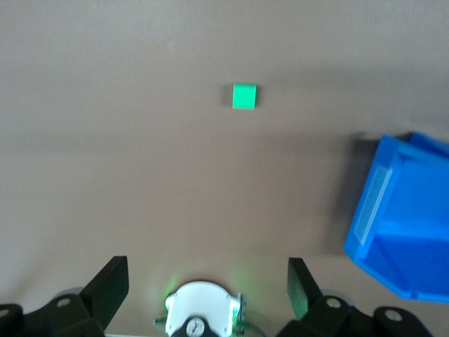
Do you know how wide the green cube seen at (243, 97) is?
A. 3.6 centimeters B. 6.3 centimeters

A

